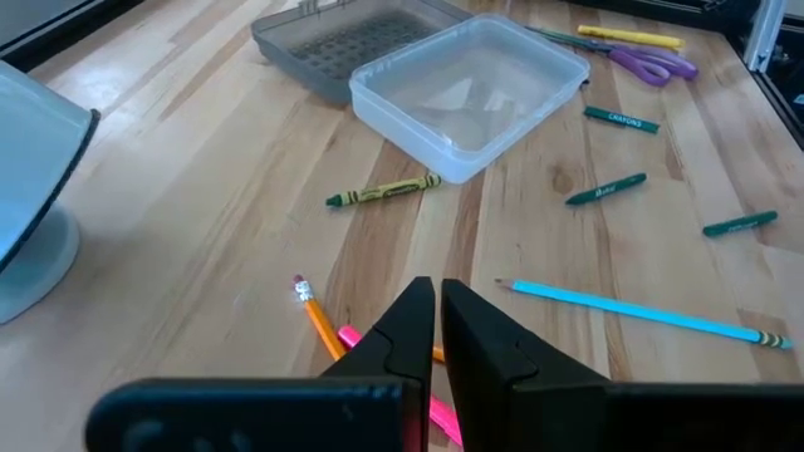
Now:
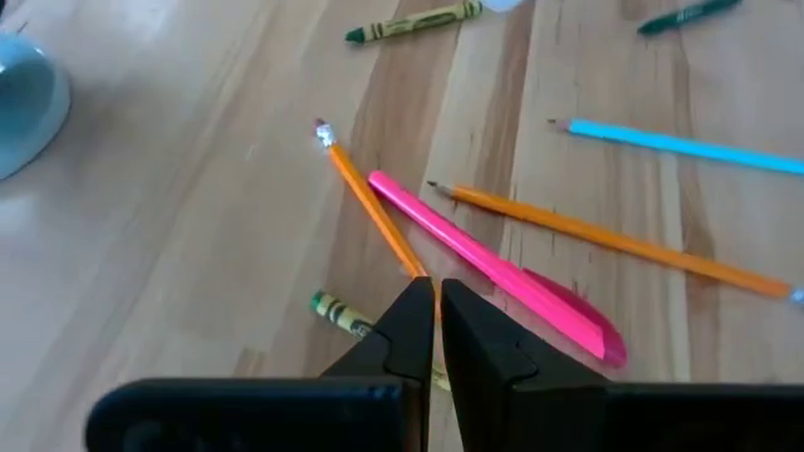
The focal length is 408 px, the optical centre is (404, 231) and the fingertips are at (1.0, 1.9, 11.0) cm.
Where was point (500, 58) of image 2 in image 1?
[455, 221]
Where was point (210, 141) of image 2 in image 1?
[199, 294]
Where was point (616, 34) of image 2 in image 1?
[549, 204]
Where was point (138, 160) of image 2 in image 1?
[131, 309]
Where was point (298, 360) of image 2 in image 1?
out of view
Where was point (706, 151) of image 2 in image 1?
[628, 309]
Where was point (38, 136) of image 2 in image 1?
[42, 284]
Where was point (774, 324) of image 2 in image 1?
out of view
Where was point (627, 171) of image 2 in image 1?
[563, 325]
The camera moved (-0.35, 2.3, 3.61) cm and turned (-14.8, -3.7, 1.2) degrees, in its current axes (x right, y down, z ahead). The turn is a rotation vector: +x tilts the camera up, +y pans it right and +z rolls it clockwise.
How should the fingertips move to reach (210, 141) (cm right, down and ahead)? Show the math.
Match in image 1: (199, 294)
Lens distortion: small
Corrected for the turn = (199, 294) rotated by (14.8, 3.7, -1.2) degrees = (233, 192)
Disparity in y = 192 - 141 = 51 px
Pixels from centre = 192 - 231 = -39 px
Depth = (focal length * move down - pixels from centre * move ahead) / disparity = (408 * 2.3 - (-39) * 3.61) / 51 = (938.4 - (-140.79)) / 51 = 1079.19 / 51 = 21.2 cm
Right of the camera = (x - centre x) * depth / focal length = (210 - 404) * 21.2 / 408 = -10.1 cm
Down from the camera = (y - centre y) * depth / focal length = (141 - 231) * 21.2 / 408 = -4.7 cm
From the fingertips = (right, down, depth) - fingertips = (-10.1, -4.7, 21.2) - (1.0, 1.9, 11.0) = (-11.1, -6.6, 10.2) cm
Would the fingertips close on that exact spot? no
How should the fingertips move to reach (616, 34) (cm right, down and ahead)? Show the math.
Match in image 1: (549, 204)
Lens distortion: small
Corrected for the turn = (549, 204) rotated by (14.8, 3.7, -1.2) degrees = (587, 88)
Disparity in y = 88 - 34 = 54 px
Pixels from centre = 88 - 231 = -143 px
Depth = (focal length * move down - pixels from centre * move ahead) / disparity = (408 * 2.3 - (-143) * 3.61) / 54 = (938.4 - (-516.23)) / 54 = 1454.63 / 54 = 26.9 cm
Right of the camera: about 14.1 cm
Down from the camera: about -13.1 cm
From the fingertips = (right, down, depth) - fingertips = (14.1, -13.1, 26.9) - (1.0, 1.9, 11.0) = (13.1, -15.0, 15.9) cm
Would the fingertips close on that exact spot? no
